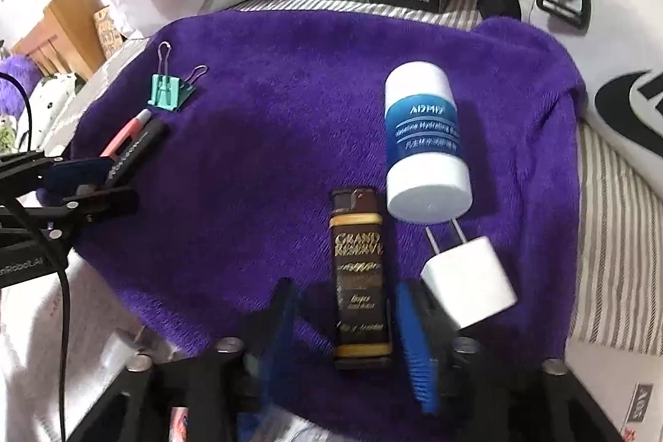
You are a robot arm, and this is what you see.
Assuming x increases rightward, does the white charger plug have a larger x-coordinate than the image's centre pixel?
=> yes
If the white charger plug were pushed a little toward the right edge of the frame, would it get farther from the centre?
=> yes
